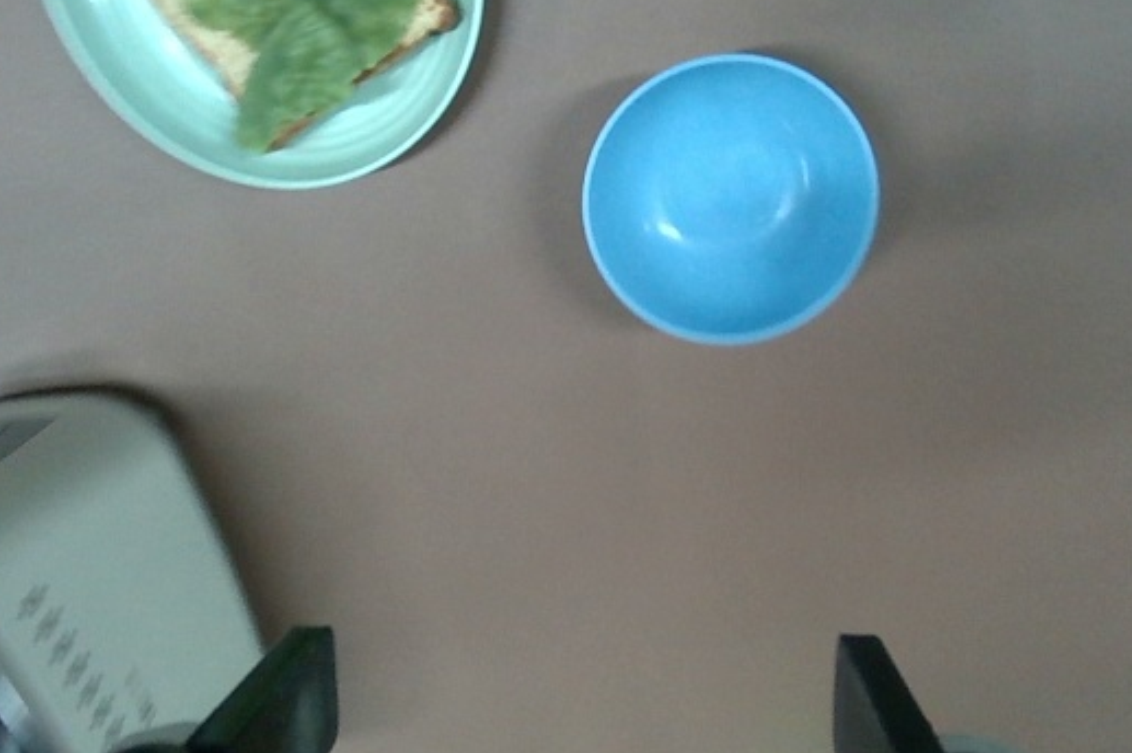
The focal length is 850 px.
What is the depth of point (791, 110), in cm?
40.1
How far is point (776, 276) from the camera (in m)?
0.43
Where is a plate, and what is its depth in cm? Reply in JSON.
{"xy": [143, 71], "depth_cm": 40.1}
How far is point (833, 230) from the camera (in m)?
0.42
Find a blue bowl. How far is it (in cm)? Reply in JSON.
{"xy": [732, 191], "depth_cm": 42.9}
